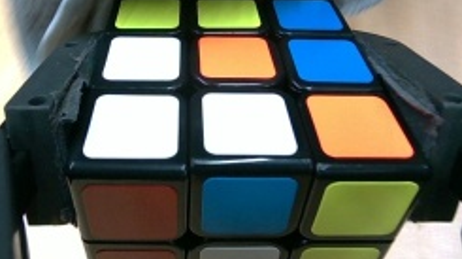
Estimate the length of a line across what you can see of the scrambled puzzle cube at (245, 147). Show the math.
True span ≈ 5.8 cm
Opposite edges: (72, 147), (415, 147)
Apparent span = 415 - 72 = 343 px
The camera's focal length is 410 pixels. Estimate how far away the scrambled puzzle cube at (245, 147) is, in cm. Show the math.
Depth = focal length · true span / apparent span = 410 · 5.8 / 343 = 6.9 cm
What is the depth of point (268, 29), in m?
0.095
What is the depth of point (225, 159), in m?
0.066
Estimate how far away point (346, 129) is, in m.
0.071
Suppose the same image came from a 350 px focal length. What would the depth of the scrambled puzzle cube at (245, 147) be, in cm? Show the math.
Depth = focal length · true span / apparent span = 350 · 5.8 / 343 = 5.9 cm
